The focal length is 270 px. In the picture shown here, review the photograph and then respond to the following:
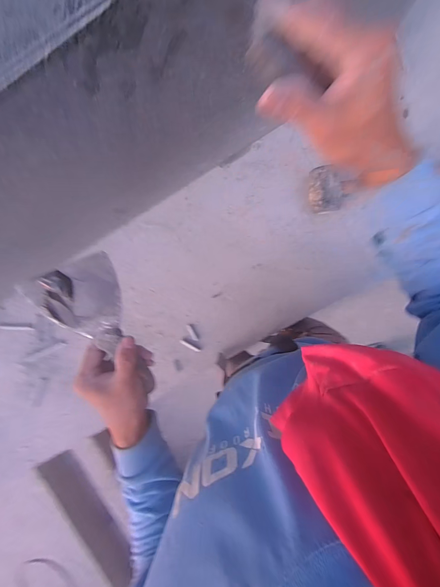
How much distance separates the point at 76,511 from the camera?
1581mm

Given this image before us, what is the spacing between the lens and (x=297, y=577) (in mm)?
153

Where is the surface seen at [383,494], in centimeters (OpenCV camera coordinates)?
(9.1, 11.2, 15.3)

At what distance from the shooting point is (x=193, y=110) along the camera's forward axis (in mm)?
405

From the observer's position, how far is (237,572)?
175 millimetres

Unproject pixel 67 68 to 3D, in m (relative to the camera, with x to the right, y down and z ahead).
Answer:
(-0.140, -0.206, 0.251)

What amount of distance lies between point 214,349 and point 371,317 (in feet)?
3.31

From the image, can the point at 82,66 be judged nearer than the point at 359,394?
No

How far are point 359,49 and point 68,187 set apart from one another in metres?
0.41

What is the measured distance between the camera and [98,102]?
301 millimetres

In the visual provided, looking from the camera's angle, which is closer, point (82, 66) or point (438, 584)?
point (438, 584)

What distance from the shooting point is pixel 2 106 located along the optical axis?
25.3cm

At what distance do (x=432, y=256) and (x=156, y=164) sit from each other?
1.468ft

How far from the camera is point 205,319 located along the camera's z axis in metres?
0.69

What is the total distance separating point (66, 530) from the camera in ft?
5.28

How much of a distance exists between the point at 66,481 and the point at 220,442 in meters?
1.76

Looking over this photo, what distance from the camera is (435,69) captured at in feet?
1.95

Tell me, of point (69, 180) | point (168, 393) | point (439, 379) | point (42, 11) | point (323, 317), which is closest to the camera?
point (439, 379)

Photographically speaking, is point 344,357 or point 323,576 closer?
point 323,576

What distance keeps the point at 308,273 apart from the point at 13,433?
109.8 cm

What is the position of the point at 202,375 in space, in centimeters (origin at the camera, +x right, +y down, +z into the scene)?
(-4.3, 20.6, 69.2)

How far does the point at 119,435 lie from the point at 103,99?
0.39 metres

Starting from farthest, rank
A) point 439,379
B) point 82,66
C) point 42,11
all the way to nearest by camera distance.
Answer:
point 82,66 > point 42,11 > point 439,379
